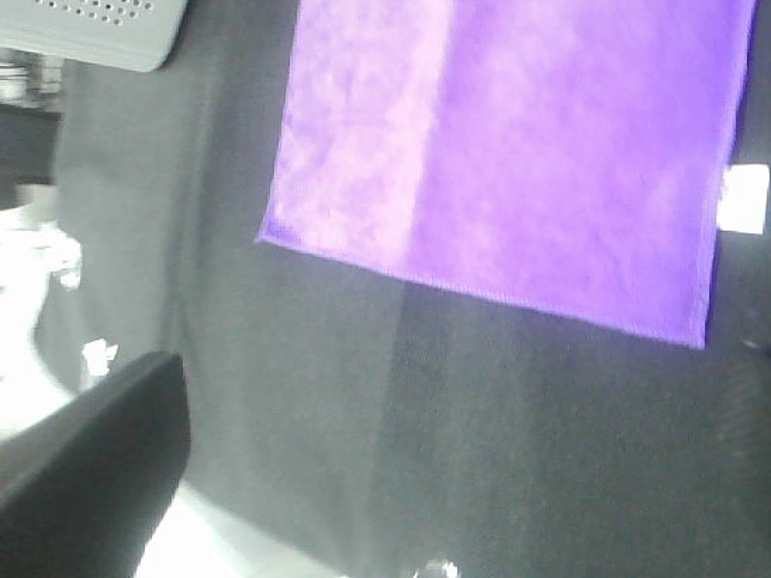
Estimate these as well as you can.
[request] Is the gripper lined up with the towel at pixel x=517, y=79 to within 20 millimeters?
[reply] No
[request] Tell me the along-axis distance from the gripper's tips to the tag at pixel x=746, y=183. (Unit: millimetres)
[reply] ~154 millimeters
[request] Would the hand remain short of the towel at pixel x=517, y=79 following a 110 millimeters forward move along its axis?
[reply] Yes
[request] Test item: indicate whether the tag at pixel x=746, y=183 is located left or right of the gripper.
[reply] Right
